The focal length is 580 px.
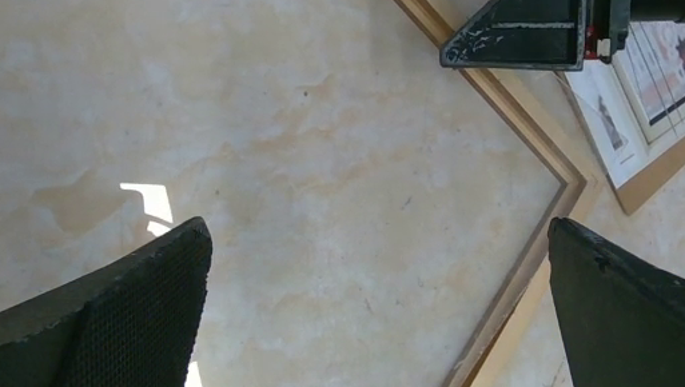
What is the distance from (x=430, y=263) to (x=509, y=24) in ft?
0.519

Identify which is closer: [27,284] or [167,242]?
[167,242]

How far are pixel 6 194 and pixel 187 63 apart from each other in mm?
112

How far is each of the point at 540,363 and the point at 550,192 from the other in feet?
0.403

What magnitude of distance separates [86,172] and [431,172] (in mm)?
207

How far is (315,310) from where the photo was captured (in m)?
0.345

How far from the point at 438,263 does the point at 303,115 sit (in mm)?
131

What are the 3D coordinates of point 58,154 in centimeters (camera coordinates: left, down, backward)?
(14.3, -2.0, -29.8)

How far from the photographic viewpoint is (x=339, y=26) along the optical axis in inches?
14.35

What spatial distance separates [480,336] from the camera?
38.6 centimetres

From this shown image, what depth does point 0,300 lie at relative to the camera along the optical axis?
0.284 m

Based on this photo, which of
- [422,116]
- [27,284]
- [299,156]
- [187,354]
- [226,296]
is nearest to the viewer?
[187,354]

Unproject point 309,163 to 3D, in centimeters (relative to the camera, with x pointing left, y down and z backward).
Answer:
(2.0, -1.8, -35.0)

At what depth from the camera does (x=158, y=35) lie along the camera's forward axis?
12.64 inches

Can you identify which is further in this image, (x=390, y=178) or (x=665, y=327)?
(x=390, y=178)

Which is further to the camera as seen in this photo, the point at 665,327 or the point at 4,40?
the point at 4,40

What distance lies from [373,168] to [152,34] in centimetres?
15.1

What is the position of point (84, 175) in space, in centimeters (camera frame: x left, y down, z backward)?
(13.1, -1.0, -30.2)

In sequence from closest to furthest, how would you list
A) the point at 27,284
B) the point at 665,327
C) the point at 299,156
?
the point at 665,327
the point at 27,284
the point at 299,156

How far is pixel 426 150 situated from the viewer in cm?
38.3

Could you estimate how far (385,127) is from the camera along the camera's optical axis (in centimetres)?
37.2

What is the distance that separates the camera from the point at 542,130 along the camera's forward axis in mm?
413

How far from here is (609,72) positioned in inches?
17.83
